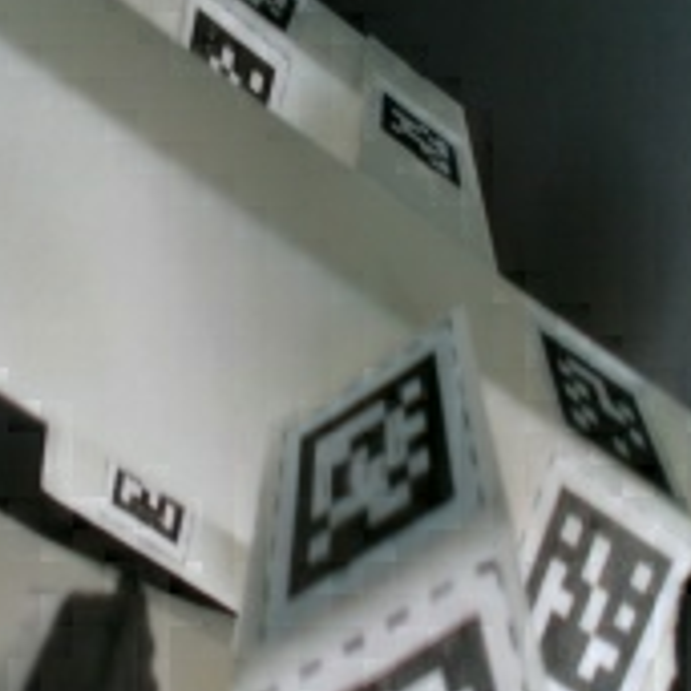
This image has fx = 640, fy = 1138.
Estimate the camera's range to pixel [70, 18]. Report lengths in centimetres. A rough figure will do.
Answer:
10 centimetres.
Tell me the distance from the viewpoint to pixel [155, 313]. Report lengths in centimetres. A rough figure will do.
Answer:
10 centimetres.
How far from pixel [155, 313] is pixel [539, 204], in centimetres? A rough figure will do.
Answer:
13 centimetres.
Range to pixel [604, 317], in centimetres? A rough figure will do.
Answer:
20 centimetres.
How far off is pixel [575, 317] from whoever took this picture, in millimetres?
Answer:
197 millimetres.
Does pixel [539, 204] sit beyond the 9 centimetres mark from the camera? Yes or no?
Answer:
Yes.
